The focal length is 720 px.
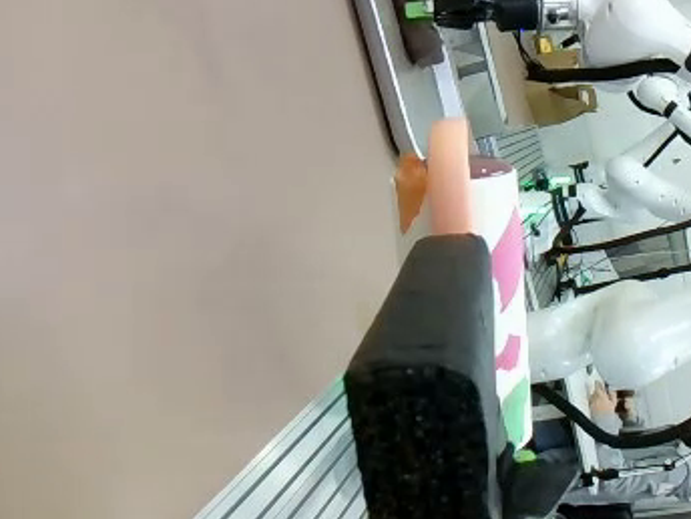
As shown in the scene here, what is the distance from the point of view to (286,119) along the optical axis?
61.3 centimetres

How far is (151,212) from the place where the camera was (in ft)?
1.42

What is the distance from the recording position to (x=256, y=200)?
54.8 centimetres

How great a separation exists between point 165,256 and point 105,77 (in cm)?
11.4

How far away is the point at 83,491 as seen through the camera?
13.25 inches

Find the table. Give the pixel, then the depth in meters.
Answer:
(7, 202), 0.334 meters

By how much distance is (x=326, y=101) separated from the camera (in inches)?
27.41

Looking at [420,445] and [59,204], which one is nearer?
[420,445]

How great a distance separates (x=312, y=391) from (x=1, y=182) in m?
0.31

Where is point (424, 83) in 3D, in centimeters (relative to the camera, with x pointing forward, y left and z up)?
(99.9, -10.7, 24.8)

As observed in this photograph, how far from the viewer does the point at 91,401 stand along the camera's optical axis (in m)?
0.36

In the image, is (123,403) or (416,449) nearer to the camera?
(416,449)

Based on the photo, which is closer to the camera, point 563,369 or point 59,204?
point 59,204

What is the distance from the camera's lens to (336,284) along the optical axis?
644 mm

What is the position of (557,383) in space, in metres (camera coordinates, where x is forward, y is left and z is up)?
(1.135, -0.344, -0.201)

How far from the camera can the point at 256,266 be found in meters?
0.53

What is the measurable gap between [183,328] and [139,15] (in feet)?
0.68

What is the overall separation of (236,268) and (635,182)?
6.020ft
